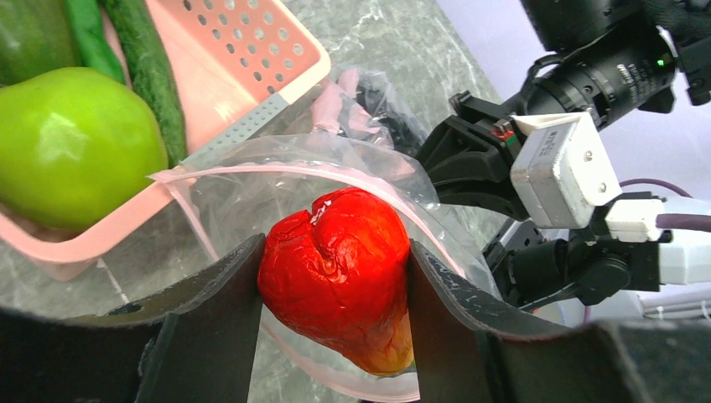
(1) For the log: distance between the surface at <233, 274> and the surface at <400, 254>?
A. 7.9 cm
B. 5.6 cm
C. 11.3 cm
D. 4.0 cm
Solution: B.
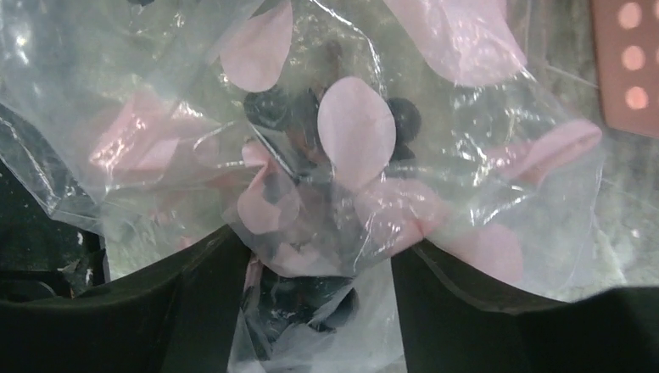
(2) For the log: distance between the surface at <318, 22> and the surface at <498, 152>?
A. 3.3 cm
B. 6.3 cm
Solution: B.
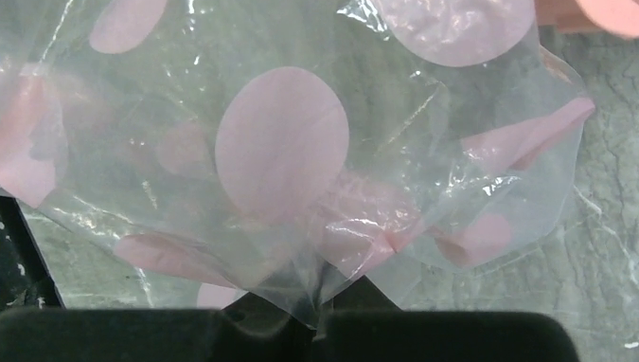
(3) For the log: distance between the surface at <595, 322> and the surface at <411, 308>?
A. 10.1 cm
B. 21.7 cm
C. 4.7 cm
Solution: A.
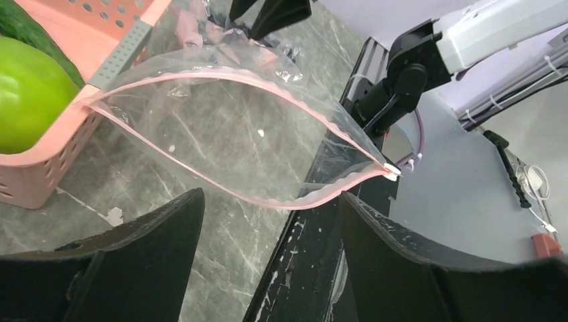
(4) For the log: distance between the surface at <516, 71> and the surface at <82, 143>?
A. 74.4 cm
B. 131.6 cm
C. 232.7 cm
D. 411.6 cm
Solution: A.
